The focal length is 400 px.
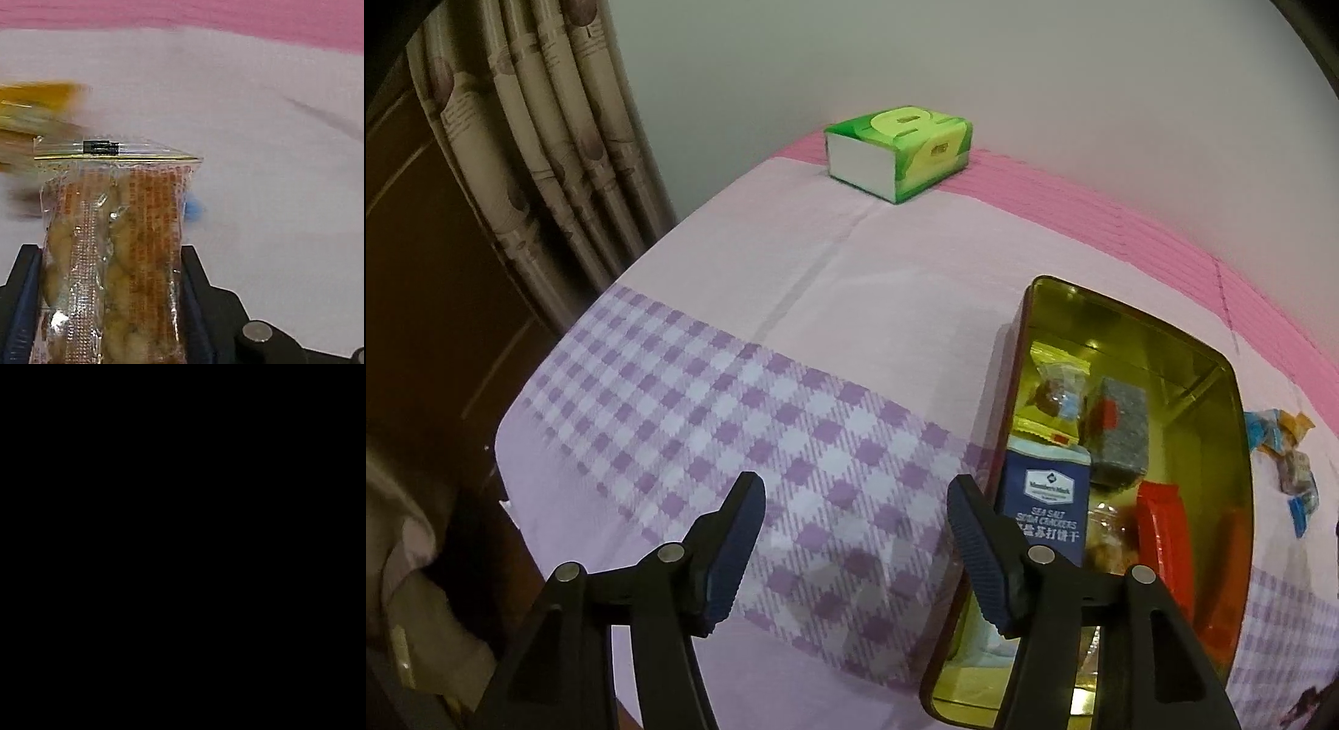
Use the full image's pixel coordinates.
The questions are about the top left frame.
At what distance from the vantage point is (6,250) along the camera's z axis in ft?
0.602

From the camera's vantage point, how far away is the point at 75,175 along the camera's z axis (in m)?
0.121

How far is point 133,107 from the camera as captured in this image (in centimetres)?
23.9

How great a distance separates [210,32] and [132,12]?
6.5 centimetres

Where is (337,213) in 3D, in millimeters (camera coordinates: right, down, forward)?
(86, 18, 208)

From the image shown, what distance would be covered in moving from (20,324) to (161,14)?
0.891 feet

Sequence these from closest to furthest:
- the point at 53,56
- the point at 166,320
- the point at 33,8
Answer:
the point at 166,320
the point at 53,56
the point at 33,8

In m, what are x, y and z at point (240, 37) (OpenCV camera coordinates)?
(0.046, -0.106, 0.285)

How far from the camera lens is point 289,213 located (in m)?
0.206

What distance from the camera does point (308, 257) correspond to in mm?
193

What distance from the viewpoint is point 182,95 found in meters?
0.247

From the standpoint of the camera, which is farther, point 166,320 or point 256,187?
point 256,187

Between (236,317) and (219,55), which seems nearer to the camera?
(236,317)

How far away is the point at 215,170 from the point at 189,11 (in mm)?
154

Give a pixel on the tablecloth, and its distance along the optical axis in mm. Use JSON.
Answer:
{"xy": [336, 182], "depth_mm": 219}

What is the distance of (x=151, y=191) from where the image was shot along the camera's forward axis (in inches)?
4.79

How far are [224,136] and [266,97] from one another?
0.149 ft

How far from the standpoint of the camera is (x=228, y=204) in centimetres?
20.7

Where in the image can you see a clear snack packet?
(113, 285)
